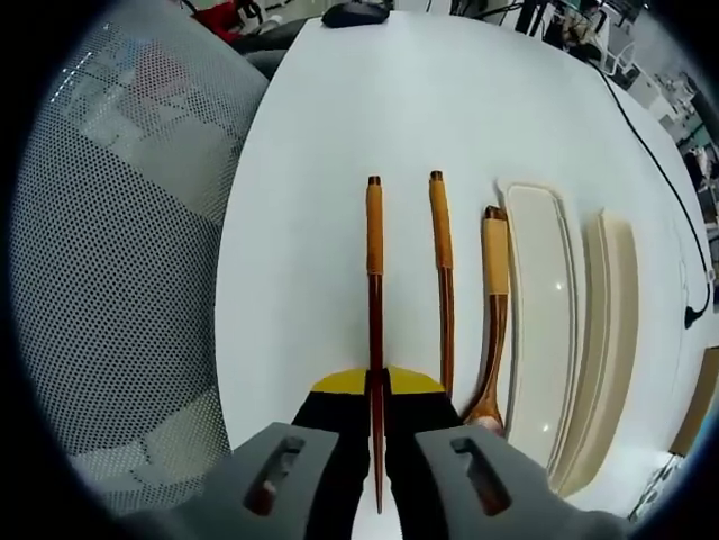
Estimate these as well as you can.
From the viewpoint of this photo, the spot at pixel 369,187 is 14.3 cm away.
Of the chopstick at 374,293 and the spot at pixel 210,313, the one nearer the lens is the chopstick at 374,293.
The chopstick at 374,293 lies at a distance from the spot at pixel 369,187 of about 6.5 cm.
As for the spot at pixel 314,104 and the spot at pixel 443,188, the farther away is the spot at pixel 314,104.
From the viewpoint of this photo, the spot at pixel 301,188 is 14.8 cm away.
